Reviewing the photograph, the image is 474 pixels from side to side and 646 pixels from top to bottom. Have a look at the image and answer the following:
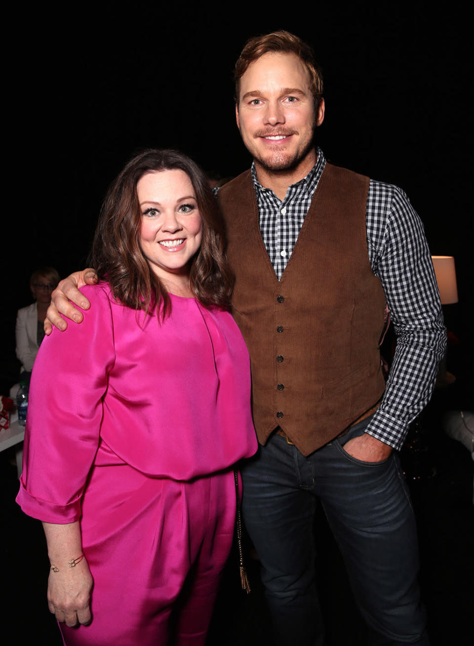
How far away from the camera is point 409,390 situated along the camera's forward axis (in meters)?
1.51

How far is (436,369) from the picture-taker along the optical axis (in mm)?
1562

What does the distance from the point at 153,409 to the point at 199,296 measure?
35 centimetres

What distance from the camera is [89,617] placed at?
1.25 m

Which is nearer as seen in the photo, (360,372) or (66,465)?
(66,465)

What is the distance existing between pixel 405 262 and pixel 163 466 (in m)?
0.83

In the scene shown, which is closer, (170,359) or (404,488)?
(170,359)

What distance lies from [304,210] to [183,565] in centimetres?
100

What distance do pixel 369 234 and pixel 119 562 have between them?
3.45ft

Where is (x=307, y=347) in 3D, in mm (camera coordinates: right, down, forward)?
(194, 68, 1453)

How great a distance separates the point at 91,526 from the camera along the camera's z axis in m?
1.27

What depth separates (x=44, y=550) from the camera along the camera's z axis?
2.75m

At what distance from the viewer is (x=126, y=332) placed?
1.23 metres

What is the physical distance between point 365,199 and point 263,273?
0.34 m

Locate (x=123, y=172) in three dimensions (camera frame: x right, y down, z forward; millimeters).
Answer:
(-282, -373, 1318)

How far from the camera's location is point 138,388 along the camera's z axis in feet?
4.04

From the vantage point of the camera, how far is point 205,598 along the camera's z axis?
4.93ft

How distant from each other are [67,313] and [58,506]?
1.43ft

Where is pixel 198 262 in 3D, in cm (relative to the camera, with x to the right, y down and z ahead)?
(-10, -17, 146)

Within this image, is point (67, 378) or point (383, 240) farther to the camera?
point (383, 240)

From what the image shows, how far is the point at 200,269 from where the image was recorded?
1453mm
